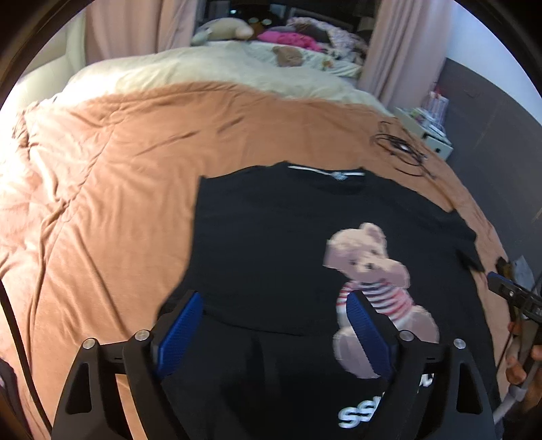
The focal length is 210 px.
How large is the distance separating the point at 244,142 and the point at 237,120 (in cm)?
10.9

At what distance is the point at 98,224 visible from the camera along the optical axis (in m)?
0.251

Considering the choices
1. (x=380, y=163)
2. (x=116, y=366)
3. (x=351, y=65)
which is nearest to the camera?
(x=116, y=366)

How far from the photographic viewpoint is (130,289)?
0.207 metres

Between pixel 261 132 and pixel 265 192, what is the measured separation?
209 mm

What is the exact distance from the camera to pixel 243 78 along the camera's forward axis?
54.9cm

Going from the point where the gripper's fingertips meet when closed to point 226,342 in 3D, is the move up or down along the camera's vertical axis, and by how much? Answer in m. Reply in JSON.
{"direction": "down", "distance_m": 0.075}

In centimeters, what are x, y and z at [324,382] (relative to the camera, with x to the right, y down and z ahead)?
(5.4, 15.4, 17.4)

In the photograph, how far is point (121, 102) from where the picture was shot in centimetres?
40.6

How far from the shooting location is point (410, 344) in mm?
61

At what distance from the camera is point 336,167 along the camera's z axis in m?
0.412

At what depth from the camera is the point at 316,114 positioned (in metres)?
0.539

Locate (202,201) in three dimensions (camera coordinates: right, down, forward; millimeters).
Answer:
(-106, -51, 306)

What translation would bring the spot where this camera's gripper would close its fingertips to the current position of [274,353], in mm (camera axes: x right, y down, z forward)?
(3, 86, 59)

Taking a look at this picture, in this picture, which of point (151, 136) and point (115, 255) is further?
point (151, 136)

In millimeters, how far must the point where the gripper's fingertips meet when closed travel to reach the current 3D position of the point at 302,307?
111

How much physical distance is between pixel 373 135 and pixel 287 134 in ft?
0.996

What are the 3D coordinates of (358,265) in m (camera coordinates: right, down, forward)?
(0.122, 0.043, 0.275)

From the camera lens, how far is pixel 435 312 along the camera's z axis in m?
0.233

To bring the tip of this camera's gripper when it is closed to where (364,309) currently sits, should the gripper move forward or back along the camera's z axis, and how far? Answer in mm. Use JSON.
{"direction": "back", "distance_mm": 41}

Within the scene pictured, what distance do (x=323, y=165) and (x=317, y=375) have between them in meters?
0.376

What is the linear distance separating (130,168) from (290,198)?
1.058 feet

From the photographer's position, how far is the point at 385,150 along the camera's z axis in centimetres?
51.1

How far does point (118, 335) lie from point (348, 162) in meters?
0.519

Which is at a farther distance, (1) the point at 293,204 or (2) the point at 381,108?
(2) the point at 381,108

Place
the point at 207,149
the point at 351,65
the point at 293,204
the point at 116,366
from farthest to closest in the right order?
the point at 351,65 > the point at 207,149 > the point at 293,204 > the point at 116,366

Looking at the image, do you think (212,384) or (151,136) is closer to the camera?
(212,384)
